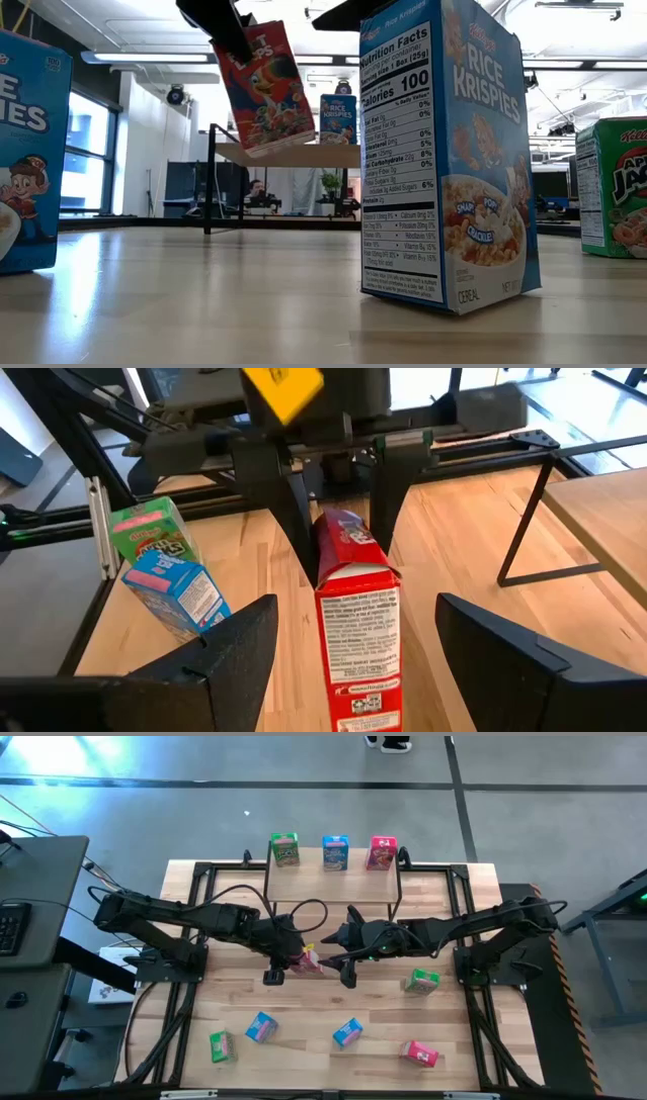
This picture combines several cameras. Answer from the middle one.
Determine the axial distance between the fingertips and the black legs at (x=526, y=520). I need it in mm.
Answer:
about 225 mm
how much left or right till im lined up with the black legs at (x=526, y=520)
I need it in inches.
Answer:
right: 7.4 in
